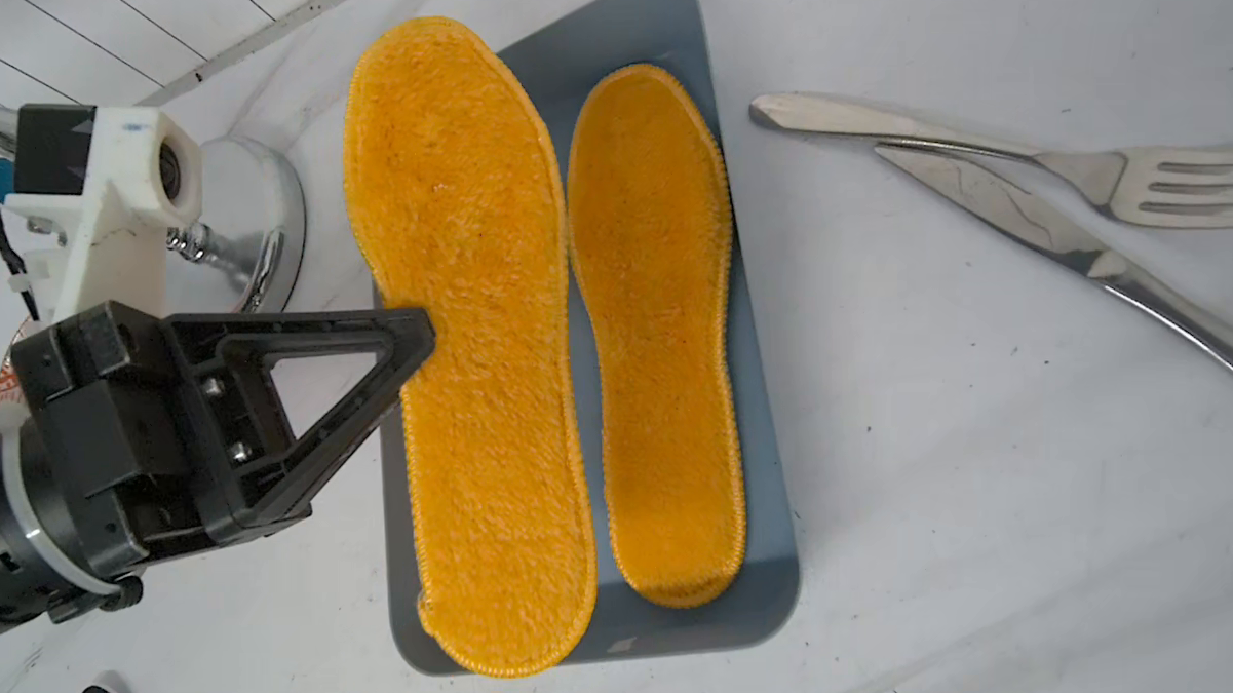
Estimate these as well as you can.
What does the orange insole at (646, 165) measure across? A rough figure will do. about 59 mm
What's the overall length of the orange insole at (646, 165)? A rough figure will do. about 238 mm
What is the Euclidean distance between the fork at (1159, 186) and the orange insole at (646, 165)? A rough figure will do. about 192 mm
